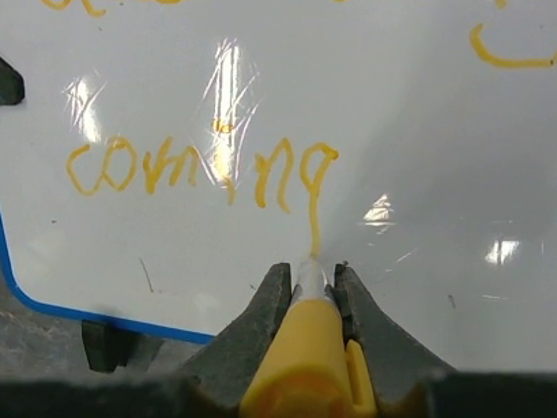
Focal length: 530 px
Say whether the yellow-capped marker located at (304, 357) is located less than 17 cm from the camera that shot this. yes
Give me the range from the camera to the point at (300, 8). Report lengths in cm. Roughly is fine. 19 cm
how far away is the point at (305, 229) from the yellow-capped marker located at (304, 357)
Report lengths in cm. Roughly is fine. 14 cm
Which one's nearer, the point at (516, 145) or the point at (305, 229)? the point at (516, 145)
